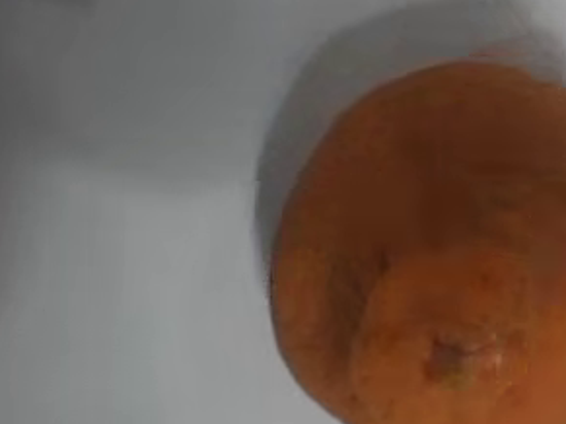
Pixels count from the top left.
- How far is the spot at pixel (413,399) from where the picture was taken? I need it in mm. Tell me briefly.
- Maybe 192mm.
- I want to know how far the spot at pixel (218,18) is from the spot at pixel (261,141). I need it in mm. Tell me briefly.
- Around 33mm.
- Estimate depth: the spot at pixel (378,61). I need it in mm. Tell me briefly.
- Estimated at 253mm.
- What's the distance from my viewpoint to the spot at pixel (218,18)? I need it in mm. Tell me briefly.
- 265mm, roughly.
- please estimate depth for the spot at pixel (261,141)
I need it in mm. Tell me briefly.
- About 263mm from the camera.
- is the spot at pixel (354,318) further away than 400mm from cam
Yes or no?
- no
